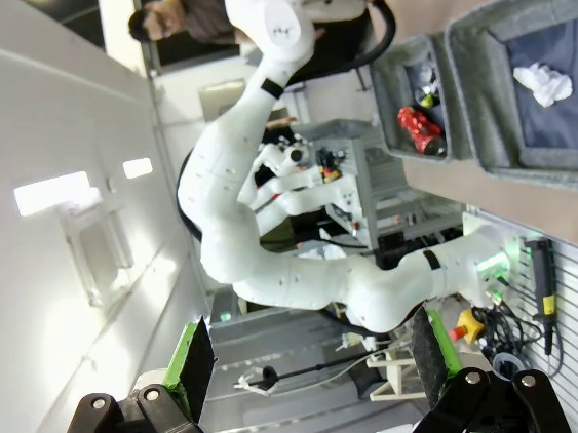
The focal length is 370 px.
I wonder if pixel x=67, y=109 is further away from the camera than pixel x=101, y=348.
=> yep
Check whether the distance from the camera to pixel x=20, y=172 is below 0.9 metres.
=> nope
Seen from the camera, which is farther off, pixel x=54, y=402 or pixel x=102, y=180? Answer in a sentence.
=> Between pixel x=102, y=180 and pixel x=54, y=402, the one that lies farther from the camera is pixel x=102, y=180.
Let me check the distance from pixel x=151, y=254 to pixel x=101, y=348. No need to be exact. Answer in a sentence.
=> A string stretched from pixel x=151, y=254 to pixel x=101, y=348 would measure 1.7 metres.
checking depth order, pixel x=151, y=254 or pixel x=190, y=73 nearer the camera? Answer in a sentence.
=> Between pixel x=151, y=254 and pixel x=190, y=73, the one closer to the camera is pixel x=151, y=254.
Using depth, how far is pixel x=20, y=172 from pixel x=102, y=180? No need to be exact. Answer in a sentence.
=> The straight-line distance between pixel x=20, y=172 and pixel x=102, y=180 is 1.2 metres.
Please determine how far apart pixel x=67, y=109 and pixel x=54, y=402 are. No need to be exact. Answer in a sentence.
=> Measured in 3D, the distance from pixel x=67, y=109 to pixel x=54, y=402 is 2.2 metres.
